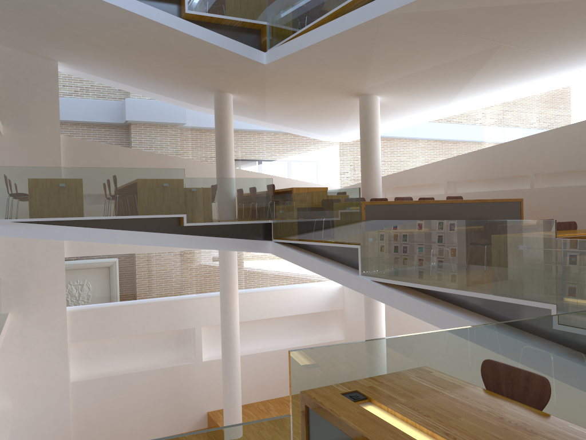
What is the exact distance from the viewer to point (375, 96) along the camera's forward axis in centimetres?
1048

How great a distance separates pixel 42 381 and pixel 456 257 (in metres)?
10.1

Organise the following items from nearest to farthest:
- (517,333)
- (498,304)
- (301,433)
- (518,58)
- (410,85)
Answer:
(301,433) → (517,333) → (498,304) → (518,58) → (410,85)

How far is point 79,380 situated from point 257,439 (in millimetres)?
11059

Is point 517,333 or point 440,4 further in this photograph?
point 440,4

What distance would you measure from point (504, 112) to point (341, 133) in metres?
5.42

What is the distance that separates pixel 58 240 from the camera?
458 inches

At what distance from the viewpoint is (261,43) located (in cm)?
944

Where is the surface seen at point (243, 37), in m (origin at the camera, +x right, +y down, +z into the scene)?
(-0.91, -3.33, 9.28)

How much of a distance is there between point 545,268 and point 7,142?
11.0 metres

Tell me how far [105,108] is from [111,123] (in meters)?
0.38

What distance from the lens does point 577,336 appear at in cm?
319

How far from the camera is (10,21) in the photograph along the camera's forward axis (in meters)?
9.68

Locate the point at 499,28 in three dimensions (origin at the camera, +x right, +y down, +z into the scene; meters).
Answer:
(2.73, -2.52, 6.70)

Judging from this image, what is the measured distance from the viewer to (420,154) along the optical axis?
39.3 ft

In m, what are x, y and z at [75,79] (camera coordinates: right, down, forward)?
(-5.20, -3.34, 12.12)

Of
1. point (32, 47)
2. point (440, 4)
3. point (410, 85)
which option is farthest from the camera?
point (32, 47)

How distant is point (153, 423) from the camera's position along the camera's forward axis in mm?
12692

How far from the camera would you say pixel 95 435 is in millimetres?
12103

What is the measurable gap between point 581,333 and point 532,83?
23.0 ft

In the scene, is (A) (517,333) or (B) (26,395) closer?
(A) (517,333)

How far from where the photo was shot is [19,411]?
1130 centimetres

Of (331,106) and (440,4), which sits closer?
(440,4)
